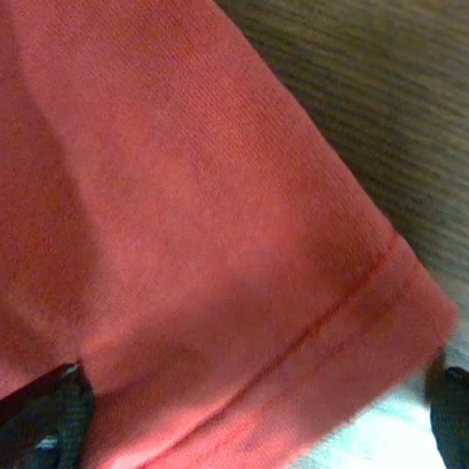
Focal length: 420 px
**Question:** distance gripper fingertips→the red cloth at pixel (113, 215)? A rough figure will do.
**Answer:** 2 in.

